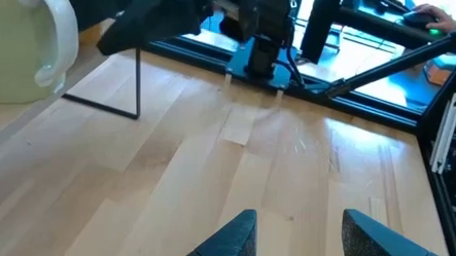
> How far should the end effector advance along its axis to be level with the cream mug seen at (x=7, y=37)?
about 15.8cm
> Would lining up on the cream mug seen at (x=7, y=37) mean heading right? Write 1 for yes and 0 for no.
0
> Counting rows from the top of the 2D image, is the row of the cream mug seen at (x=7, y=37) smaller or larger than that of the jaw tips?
smaller
